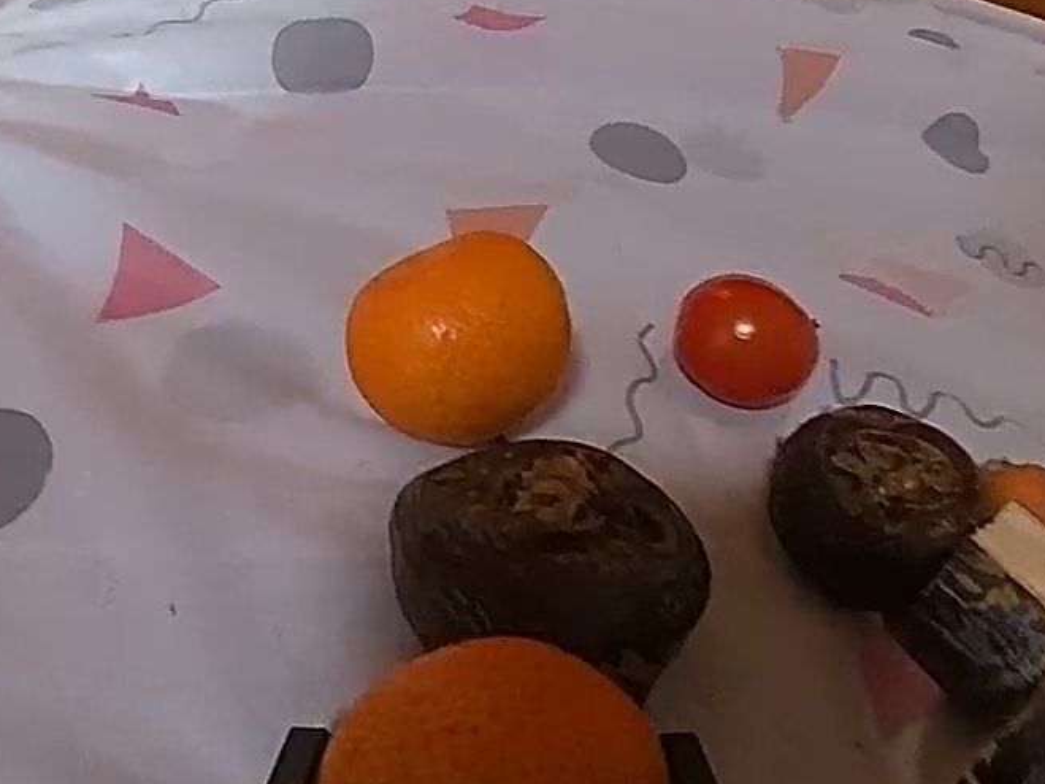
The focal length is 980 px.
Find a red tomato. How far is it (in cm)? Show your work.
Location: (747, 342)
Edge pixels: (676, 315), (814, 371)
Span in the image = √((814 - 676)² + (371 - 315)²) = 149 px
Real span ≈ 3.2 cm
Distance from the camera = focal length × real span / span in the image = 980 × 3.2 / 149 = 21.0 cm
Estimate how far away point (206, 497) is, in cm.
15.8
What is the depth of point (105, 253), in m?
0.198
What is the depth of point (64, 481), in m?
0.154
